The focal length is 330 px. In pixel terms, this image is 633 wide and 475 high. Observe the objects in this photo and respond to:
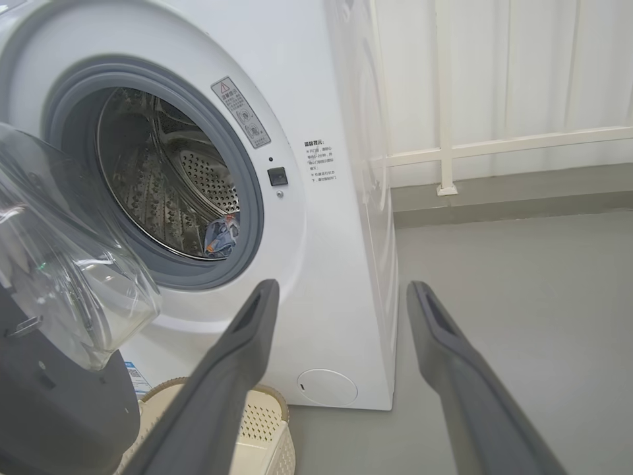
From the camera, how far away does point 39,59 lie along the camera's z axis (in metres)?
0.418

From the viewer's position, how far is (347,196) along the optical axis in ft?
1.269

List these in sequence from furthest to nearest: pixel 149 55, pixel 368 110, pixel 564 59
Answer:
1. pixel 564 59
2. pixel 368 110
3. pixel 149 55

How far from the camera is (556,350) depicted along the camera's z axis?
611 millimetres

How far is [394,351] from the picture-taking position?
24.13 inches

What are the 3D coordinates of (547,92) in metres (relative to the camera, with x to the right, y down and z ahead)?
(0.788, -0.499, 1.080)

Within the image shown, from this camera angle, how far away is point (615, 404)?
19.19 inches

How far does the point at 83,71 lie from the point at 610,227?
1333 mm

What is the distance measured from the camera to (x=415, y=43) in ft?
3.706

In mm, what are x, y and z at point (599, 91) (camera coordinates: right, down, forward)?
(942, -492, 1033)

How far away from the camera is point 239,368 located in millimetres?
79

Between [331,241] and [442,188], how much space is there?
39.18 inches

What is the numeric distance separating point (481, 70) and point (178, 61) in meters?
1.094

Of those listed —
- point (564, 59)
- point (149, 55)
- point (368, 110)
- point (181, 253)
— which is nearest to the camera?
point (149, 55)

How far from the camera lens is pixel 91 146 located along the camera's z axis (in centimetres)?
54.1

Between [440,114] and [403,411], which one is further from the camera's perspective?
[440,114]

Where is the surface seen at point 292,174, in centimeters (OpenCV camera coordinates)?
(-3.0, -7.7, 40.8)

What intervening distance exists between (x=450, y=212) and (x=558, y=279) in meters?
0.448

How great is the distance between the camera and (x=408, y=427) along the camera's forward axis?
54.2cm

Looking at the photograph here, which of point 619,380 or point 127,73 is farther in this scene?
point 619,380

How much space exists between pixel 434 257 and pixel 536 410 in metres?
0.564

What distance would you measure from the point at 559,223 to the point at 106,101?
1.254m

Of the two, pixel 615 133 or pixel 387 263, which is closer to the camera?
pixel 387 263
